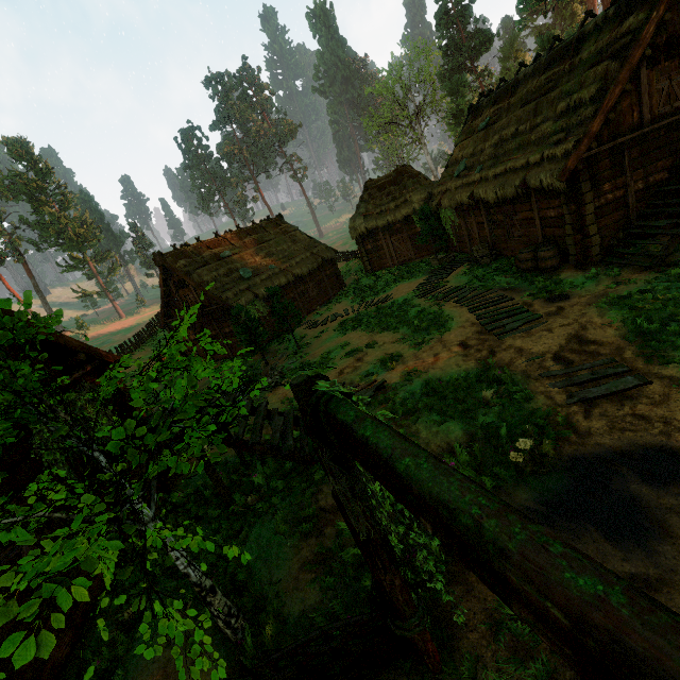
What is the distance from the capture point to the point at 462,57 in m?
47.8

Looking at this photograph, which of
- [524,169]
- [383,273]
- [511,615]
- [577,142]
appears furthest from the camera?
[383,273]

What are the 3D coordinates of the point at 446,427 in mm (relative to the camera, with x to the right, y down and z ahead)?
(2209, 1814, 7035)

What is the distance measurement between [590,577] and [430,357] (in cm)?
985

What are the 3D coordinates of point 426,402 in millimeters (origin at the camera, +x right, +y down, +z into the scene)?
(2061, 1480, 8094)

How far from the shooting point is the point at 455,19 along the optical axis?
150 feet

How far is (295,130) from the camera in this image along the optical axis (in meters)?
69.4

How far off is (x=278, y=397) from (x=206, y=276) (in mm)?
12105

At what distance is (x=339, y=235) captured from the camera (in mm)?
76250

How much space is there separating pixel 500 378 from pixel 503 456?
89.5 inches

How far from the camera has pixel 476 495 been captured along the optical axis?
4.36 ft

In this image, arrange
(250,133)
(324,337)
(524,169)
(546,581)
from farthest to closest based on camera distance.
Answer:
(250,133), (324,337), (524,169), (546,581)

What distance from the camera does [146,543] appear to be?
2.67 meters

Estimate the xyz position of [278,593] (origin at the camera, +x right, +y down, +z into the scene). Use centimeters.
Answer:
(-91, 378, 507)

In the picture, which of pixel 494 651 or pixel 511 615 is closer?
pixel 494 651

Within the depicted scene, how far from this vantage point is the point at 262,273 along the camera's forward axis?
78.3 feet

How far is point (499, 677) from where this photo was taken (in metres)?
3.50

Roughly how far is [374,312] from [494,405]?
11506 millimetres

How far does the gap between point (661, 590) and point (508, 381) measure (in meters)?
4.20

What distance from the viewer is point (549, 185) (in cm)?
1211

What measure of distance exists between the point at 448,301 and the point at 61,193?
7498cm

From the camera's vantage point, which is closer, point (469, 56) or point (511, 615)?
point (511, 615)

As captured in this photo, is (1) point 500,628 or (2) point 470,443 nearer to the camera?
(1) point 500,628
